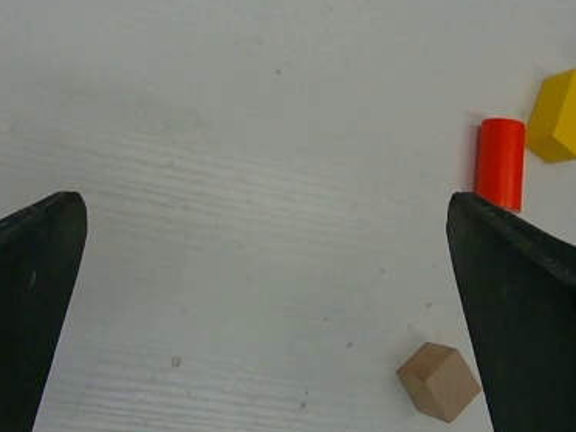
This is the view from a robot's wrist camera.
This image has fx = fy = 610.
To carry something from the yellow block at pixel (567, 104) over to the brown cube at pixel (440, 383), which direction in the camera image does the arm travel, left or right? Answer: Left
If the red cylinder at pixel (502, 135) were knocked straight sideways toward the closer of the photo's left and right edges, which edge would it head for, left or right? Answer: Right
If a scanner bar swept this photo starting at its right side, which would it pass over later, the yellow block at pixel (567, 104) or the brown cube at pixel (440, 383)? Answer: The brown cube
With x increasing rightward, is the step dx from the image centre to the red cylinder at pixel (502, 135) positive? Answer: Yes
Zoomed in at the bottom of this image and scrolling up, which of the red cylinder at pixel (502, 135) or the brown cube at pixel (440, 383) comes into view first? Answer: The brown cube
